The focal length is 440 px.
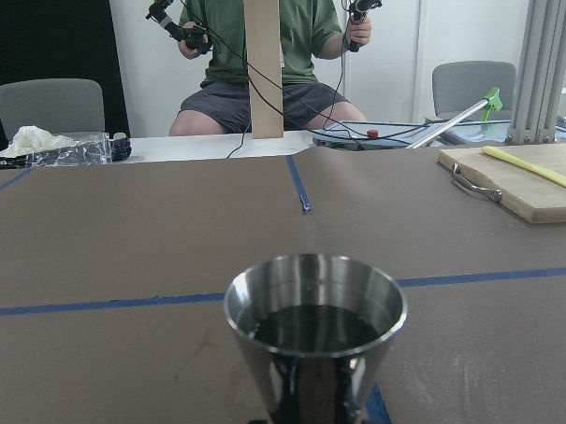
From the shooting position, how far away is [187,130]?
4.698ft

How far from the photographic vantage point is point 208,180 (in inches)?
23.56

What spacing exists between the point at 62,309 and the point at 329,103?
51.83 inches

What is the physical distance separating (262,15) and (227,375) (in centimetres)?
112.1

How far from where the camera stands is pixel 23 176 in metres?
0.645

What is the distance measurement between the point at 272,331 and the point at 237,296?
0.066 feet

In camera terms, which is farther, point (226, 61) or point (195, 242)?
point (226, 61)

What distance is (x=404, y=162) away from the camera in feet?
2.111

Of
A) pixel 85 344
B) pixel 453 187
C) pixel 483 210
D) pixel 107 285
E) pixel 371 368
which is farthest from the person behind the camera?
pixel 453 187

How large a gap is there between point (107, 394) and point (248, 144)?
41.36 inches

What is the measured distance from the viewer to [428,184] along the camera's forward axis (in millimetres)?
547

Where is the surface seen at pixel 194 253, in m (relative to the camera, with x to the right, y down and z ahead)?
(-0.081, 0.038, 0.397)

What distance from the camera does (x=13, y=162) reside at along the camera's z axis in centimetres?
91.4

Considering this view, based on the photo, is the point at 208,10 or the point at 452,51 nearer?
the point at 208,10

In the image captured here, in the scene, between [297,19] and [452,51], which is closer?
[297,19]

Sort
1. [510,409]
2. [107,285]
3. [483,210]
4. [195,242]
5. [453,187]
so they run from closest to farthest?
[510,409] → [107,285] → [195,242] → [483,210] → [453,187]

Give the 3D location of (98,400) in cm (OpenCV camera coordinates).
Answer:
(-10.1, 10.3, 23.8)

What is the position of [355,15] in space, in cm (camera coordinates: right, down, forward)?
(22.3, -61.0, 134.5)

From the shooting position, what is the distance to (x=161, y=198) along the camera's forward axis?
0.537m

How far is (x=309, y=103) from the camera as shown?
5.042ft

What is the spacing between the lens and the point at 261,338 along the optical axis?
13.0 centimetres

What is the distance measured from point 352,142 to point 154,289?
0.854 meters

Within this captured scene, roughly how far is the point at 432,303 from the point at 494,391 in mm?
84
